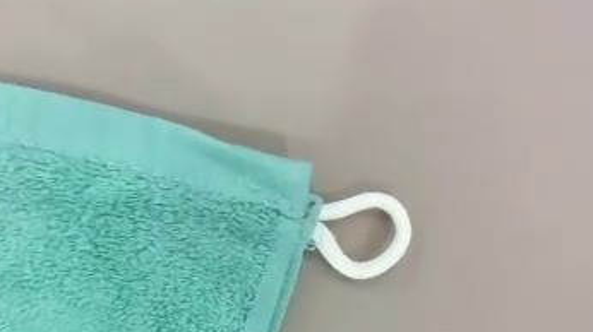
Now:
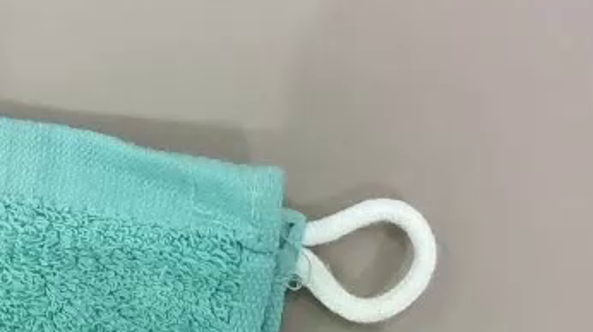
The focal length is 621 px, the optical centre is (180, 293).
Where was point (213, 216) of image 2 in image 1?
[261, 191]
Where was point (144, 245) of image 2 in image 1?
[212, 206]
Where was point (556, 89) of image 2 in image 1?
[505, 127]
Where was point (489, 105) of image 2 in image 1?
[455, 134]
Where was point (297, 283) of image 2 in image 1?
[312, 245]
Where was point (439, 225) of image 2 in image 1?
[414, 214]
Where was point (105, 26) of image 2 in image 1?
[201, 55]
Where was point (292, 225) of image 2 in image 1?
[313, 203]
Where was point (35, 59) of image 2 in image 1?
[149, 71]
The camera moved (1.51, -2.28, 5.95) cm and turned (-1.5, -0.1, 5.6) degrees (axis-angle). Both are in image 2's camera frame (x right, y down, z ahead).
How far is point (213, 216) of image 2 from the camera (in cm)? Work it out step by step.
Same point in image 1: (261, 191)
Lens distortion: small
Corrected for the turn = (261, 191) rotated by (1.5, 0.1, -5.6) degrees = (251, 167)
Disparity in y = 167 - 216 = -49 px
Pixels from centre = 167 - 293 = -126 px
Depth = (focal length · move down - pixels from centre · move ahead) / disparity = (621 · (-2.28) - (-126) · 5.95) / (-49) = (-1415.88 - (-749.7)) / (-49) = -666.18 / (-49) = 13.6 cm
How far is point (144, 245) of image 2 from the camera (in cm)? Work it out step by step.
Same point in image 1: (212, 206)
Lens distortion: small
Corrected for the turn = (212, 206) rotated by (1.5, 0.1, -5.6) degrees = (204, 187)
Disparity in x = 204 - 144 = 60 px
Pixels from centre = 204 - 180 = 24 px
Depth = (focal length · move right - pixels from centre · move ahead) / disparity = (621 · 1.51 - 24 · 5.95) / 60 = (937.71 - 142.8) / 60 = 794.91 / 60 = 13.2 cm
